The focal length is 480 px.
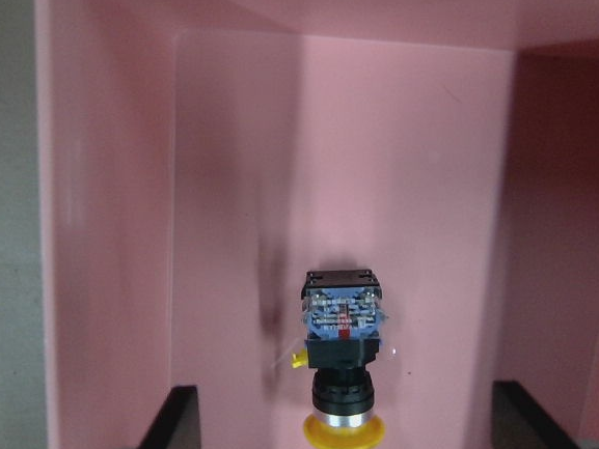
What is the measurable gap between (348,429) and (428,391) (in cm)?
5.9

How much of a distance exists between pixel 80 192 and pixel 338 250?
123 millimetres

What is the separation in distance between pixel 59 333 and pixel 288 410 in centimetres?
14.0

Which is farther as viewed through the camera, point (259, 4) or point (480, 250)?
point (480, 250)

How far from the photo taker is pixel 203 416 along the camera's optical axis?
0.24 metres

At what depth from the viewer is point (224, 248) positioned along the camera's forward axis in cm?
22.8

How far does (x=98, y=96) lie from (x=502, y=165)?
0.18 m

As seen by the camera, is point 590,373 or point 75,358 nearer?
point 75,358

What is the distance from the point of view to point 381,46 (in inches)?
8.50

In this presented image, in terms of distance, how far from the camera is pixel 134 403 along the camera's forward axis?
0.20 meters

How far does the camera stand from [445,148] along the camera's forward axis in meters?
0.22

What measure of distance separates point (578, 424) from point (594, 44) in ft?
0.63

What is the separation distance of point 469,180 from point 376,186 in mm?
44

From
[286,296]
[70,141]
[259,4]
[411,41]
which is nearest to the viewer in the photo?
[70,141]

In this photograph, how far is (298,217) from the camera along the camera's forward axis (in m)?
0.23

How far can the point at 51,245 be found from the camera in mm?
134

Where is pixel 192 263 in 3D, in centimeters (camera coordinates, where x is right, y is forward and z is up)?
(-5.1, 22.9, -1.9)

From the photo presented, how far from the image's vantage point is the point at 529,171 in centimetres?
22.6

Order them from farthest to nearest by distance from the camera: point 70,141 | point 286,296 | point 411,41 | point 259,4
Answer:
point 286,296 → point 411,41 → point 259,4 → point 70,141

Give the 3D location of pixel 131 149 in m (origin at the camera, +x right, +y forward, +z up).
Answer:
(-0.062, 0.179, 0.028)

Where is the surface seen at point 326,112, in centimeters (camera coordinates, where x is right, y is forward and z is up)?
(1.2, 22.0, 5.1)

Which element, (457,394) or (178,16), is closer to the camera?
(178,16)

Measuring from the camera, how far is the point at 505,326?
241 mm
